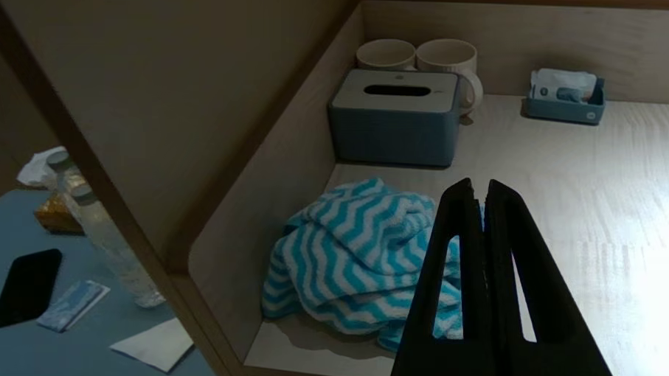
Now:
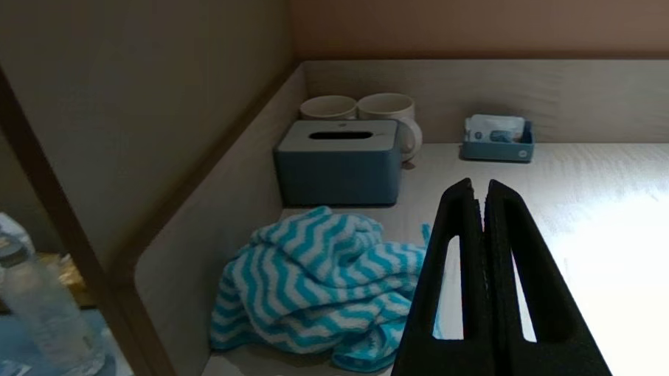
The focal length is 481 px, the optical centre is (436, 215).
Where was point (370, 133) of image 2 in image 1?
[428, 90]
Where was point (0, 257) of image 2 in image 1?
[74, 196]
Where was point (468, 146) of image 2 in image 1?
[531, 103]
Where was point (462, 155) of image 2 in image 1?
[524, 112]
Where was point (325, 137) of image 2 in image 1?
[381, 92]
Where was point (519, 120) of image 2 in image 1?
[591, 77]
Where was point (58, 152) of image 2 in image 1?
[110, 153]
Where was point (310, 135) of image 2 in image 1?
[365, 88]
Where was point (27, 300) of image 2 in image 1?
[101, 235]
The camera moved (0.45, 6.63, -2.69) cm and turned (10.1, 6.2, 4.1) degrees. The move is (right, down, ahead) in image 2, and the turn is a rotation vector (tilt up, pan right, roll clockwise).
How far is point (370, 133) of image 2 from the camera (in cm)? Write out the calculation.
Same point in image 1: (428, 90)
Lens distortion: small
With the camera's turn undone = (428, 90) rotated by (-10.1, -6.2, -4.1) degrees = (371, 179)
Parallax in y = 179 − 133 = 46 px
Pixels from centre = 179 − 215 = -36 px
Depth = (focal length × move down − pixels from centre × move ahead) / parallax = (481 × 6.63 − (-36) × (-2.69)) / 46 = (3189.03 − 96.84) / 46 = 3092.19 / 46 = 67.2 cm
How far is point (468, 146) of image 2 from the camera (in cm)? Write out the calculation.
Same point in image 1: (531, 103)
Lens distortion: small
With the camera's turn undone = (531, 103) rotated by (-10.1, -6.2, -4.1) degrees = (471, 186)
Parallax in y = 186 − 146 = 40 px
Pixels from centre = 186 − 215 = -29 px
Depth = (focal length × move down − pixels from centre × move ahead) / parallax = (481 × 6.63 − (-29) × (-2.69)) / 40 = (3189.03 − 78.01) / 40 = 3111.02 / 40 = 77.8 cm
